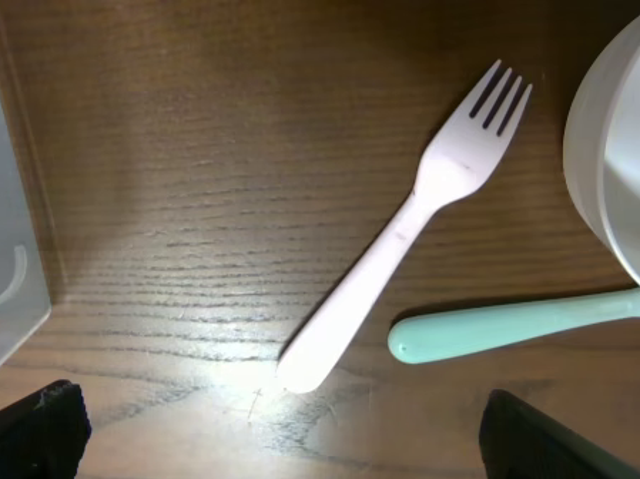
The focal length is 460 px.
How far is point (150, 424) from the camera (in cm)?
23.1
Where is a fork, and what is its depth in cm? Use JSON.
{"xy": [462, 154], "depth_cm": 17.1}
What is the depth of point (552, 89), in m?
0.172
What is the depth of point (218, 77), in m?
0.180
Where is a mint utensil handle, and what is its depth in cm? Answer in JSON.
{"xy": [444, 335], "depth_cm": 20.1}
